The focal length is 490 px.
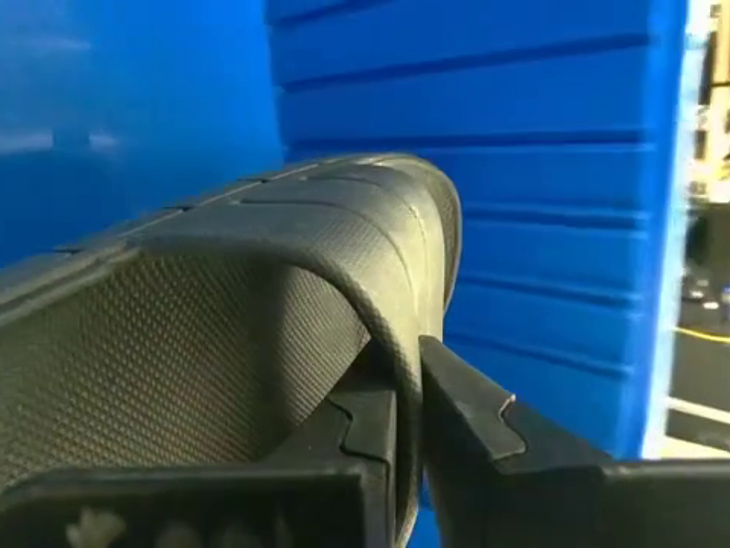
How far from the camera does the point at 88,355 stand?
4.07 inches

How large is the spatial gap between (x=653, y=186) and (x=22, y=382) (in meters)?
0.20

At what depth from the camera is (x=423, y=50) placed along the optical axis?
8.28 inches

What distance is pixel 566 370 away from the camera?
0.701ft

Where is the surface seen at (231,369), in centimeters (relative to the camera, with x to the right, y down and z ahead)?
(-3.4, 2.4, 12.6)

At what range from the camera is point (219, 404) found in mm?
125

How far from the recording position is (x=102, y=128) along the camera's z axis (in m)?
0.21

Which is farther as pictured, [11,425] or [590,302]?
[590,302]

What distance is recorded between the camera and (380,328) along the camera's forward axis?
8.2 centimetres

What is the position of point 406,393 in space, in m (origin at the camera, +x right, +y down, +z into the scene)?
(0.007, 0.020, 0.083)

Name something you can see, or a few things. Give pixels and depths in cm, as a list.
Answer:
- black slide [187,305]: 11.5 cm

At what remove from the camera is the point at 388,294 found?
0.09 meters

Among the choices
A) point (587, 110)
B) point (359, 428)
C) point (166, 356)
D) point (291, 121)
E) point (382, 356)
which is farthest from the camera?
point (291, 121)

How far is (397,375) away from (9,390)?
75mm

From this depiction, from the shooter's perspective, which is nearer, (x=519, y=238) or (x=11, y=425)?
(x=11, y=425)

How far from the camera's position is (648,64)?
164 mm

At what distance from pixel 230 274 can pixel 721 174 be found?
323.4cm
